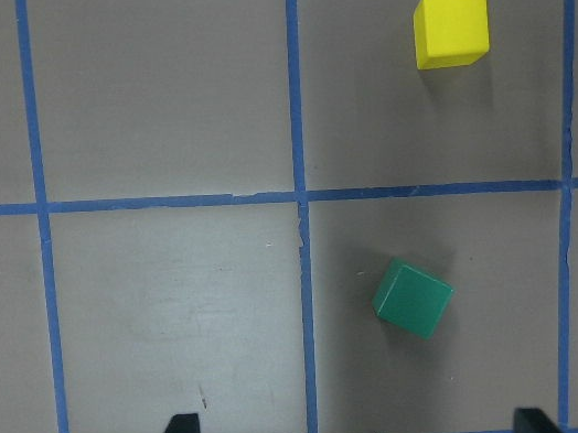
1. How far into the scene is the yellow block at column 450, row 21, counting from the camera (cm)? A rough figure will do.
41 cm or so.
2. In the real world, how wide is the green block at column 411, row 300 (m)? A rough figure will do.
It measures about 0.06 m.
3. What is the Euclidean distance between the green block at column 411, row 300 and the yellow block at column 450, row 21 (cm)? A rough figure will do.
About 23 cm apart.
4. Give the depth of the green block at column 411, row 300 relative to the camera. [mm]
Estimated at 442 mm.
